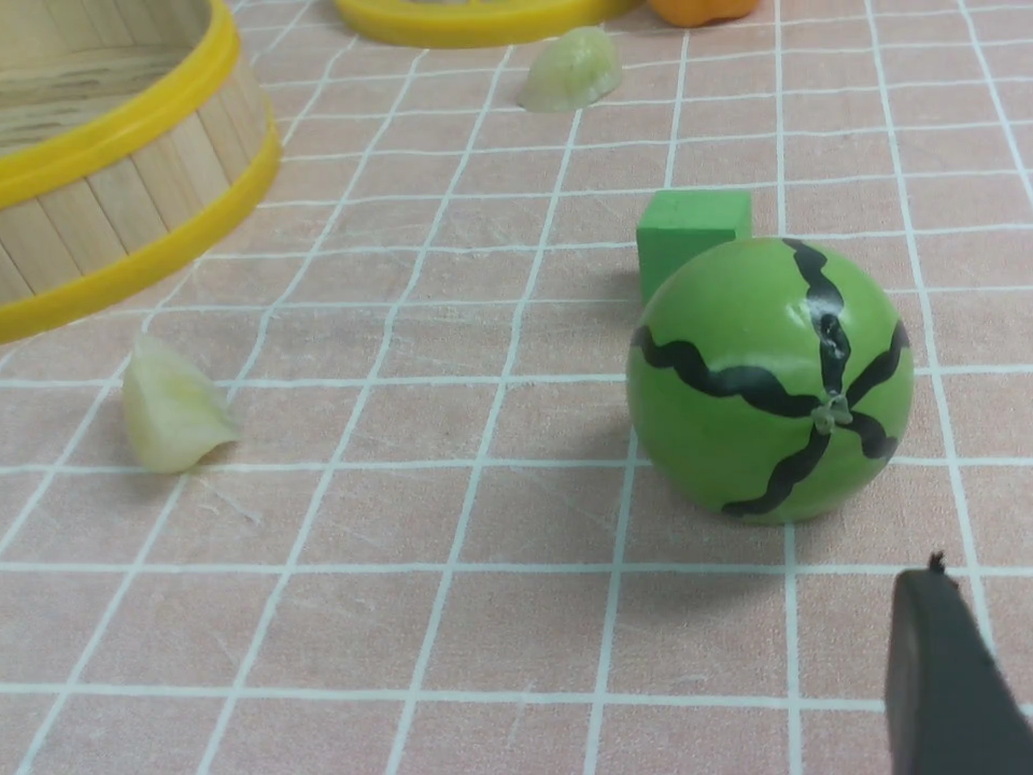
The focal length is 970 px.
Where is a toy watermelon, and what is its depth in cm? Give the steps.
Location: (770, 348)
Edges: (627, 380), (913, 380)
Span in pixels = 913 - 627 = 286 px
Physical span ≈ 7.4 cm
Distance from the camera = focal length * physical span / span in pixels = 970 * 7.4 / 286 = 25.1 cm
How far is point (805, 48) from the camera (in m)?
0.503
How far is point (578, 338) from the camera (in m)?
0.353
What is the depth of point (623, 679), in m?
0.251
